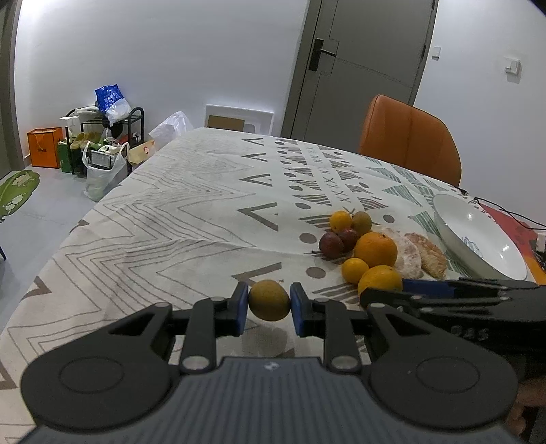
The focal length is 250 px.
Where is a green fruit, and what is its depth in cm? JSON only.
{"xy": [268, 298], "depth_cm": 13.4}
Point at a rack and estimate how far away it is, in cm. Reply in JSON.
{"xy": [133, 118], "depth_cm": 143.2}
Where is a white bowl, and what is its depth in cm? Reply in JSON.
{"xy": [469, 233], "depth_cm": 33.9}
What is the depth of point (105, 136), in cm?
140.3
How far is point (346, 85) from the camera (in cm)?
143.1
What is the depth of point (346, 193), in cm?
33.9
